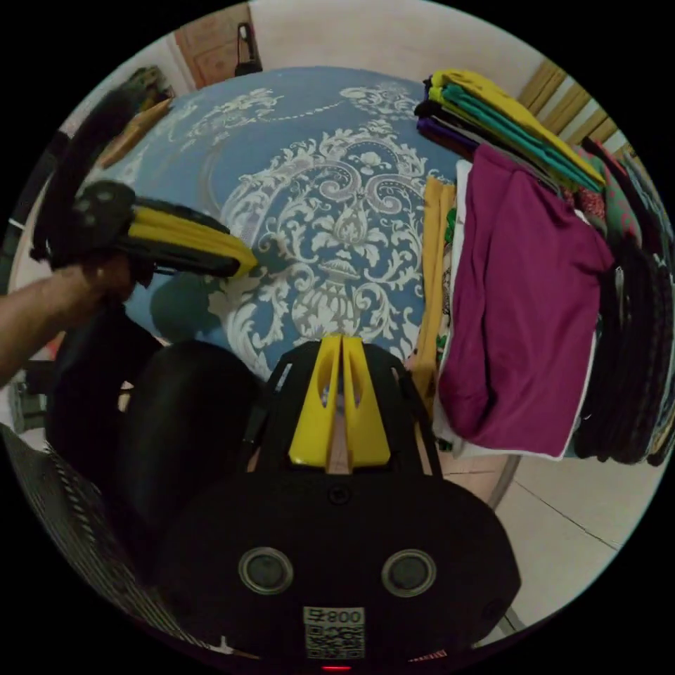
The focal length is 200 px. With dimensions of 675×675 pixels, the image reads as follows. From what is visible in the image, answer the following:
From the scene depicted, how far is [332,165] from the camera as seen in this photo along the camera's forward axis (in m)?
0.235

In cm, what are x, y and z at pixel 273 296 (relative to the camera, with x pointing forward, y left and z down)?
(21.2, 7.5, -5.4)

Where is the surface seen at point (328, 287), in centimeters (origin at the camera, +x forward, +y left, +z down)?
(21.1, 1.3, -6.3)

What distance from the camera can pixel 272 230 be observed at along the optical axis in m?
0.219

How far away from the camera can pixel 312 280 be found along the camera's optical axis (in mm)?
212

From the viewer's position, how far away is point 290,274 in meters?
0.213

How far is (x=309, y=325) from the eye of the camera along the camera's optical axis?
0.208 meters

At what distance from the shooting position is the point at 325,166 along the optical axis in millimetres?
236

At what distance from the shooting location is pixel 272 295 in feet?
0.695

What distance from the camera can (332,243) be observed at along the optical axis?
0.218m

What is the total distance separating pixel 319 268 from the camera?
0.214 meters
